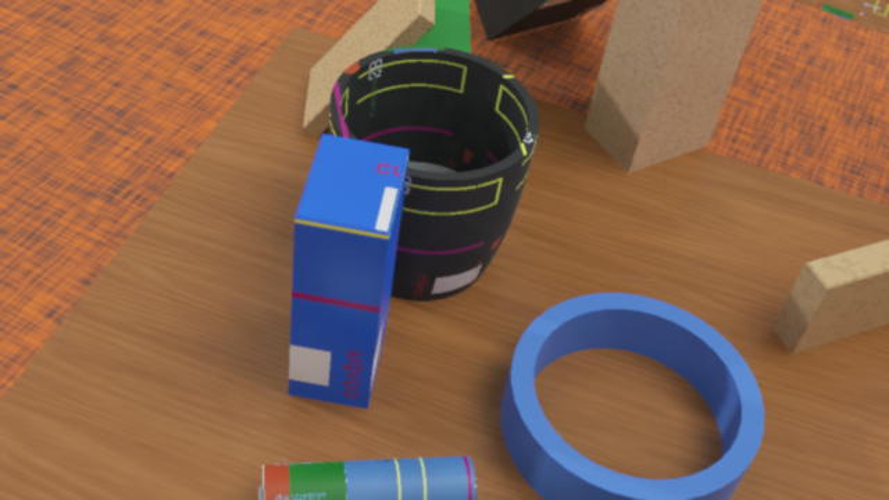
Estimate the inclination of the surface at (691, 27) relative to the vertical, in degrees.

0

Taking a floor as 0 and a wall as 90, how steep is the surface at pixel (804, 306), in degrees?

90

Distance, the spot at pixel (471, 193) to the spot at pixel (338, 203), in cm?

6.6

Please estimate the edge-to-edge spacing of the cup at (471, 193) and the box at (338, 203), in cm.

0.7

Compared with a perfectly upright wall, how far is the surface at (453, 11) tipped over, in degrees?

90

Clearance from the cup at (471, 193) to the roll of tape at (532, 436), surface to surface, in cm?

3.4

